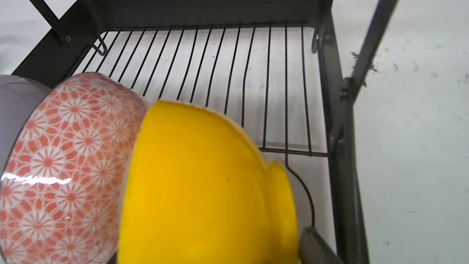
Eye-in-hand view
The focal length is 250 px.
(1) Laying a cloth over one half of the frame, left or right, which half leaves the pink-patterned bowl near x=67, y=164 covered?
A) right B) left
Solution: B) left
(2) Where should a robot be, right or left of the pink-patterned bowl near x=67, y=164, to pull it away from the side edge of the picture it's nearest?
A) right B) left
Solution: A) right
